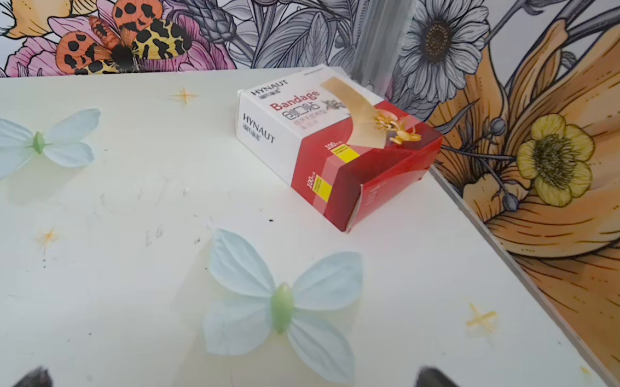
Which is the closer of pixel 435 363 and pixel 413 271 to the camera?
pixel 435 363

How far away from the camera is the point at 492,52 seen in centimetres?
37.3

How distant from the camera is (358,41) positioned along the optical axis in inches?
19.54

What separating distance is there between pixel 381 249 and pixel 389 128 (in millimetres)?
91

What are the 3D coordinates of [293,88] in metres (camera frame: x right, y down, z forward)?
(-0.017, -0.086, 0.321)

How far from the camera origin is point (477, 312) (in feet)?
0.840

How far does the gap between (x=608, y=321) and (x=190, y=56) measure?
438mm

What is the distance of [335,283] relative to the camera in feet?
0.806

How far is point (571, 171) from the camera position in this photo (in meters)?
0.327

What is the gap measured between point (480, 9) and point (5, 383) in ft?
1.470

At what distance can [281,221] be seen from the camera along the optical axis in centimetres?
27.1

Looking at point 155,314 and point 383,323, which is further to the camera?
point 383,323

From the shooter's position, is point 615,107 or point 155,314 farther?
point 615,107

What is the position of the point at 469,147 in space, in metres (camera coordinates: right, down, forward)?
(0.153, -0.044, 0.409)

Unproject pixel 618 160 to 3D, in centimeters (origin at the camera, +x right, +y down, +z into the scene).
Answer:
(20.2, -2.3, 29.8)

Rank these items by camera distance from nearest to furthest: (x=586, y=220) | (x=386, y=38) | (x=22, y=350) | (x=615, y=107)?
(x=22, y=350) → (x=615, y=107) → (x=586, y=220) → (x=386, y=38)

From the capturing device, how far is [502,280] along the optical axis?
277 mm

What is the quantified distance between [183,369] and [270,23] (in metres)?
0.372

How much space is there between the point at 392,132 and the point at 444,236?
8.0 cm

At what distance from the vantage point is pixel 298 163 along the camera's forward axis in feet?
0.923

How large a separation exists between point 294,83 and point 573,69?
0.672 feet

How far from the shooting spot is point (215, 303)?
0.215 m

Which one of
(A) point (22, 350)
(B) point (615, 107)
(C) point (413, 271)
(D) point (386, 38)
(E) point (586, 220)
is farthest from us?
(D) point (386, 38)
